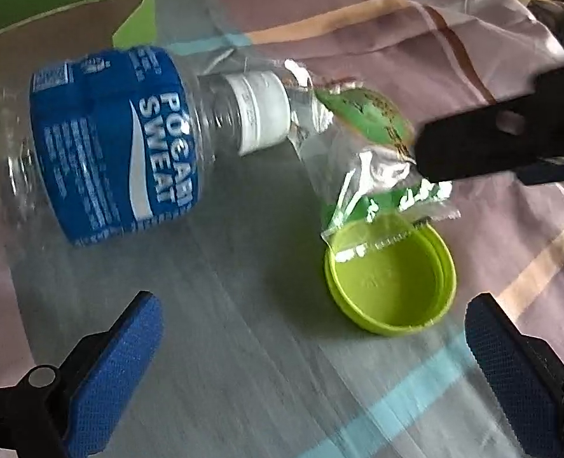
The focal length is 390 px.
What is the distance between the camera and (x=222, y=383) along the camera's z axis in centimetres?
12.5

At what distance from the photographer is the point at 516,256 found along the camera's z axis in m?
0.176

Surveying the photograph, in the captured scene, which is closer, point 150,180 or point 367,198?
point 150,180

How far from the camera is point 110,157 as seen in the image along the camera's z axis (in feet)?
0.322

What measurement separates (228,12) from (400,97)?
124 mm

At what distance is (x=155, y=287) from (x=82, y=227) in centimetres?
4.0

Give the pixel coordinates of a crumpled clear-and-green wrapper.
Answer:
(369, 159)

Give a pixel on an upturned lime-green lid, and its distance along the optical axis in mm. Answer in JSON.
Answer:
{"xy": [389, 282], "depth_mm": 155}

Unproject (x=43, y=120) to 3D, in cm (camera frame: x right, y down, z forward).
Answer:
(-6.6, -2.8, 9.0)

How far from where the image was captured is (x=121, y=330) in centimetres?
9.2

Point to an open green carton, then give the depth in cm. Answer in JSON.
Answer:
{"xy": [37, 6], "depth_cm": 11.0}

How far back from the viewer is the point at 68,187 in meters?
0.096

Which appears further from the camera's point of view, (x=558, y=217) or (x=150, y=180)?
(x=558, y=217)

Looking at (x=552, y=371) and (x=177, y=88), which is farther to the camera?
(x=177, y=88)

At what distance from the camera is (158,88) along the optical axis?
103 mm

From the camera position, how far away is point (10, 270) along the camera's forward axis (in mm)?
125

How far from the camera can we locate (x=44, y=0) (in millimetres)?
112

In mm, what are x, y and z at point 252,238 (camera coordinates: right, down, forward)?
(-12, 4, 154)

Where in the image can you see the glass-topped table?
[259,415]

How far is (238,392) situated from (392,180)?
100 mm

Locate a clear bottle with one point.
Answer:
(114, 147)

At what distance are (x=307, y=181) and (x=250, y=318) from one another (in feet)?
0.222
